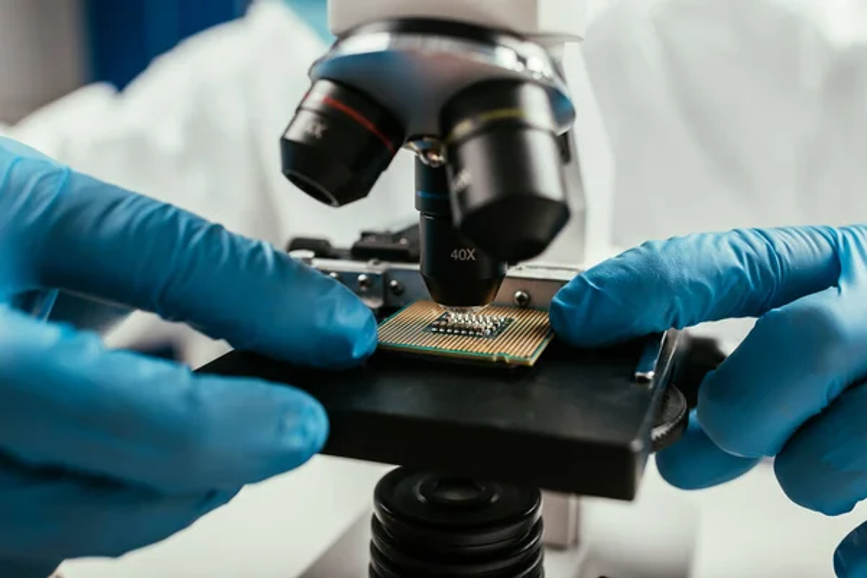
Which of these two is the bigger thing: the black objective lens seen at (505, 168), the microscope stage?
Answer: microscope stage
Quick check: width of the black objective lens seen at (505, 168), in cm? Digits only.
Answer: 2.3
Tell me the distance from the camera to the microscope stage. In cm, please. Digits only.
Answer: 25.6
